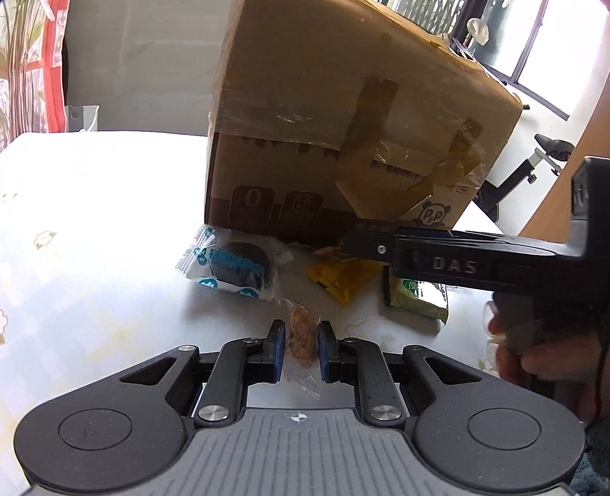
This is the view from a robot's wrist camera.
- Would you say the taped cardboard box at (344, 123) sits under 0.13 meters away from the camera? (yes/no)
= no
- Would you say the surface at (392, 138) sits under 0.47 meters away from the camera? (yes/no)
= yes
- Would you say the desk at (91, 213) sits under 0.5 meters away from the camera? (yes/no)
= yes
- Would you say the green packet at (417, 301) sits under 0.5 meters away from the camera? (yes/no)
= yes
- Would you say the surface at (266, 191) sits under 0.1 meters away from the camera? (yes/no)
= no
- Would you say the surface at (206, 198) sits under 0.5 meters away from the camera? (yes/no)
= yes
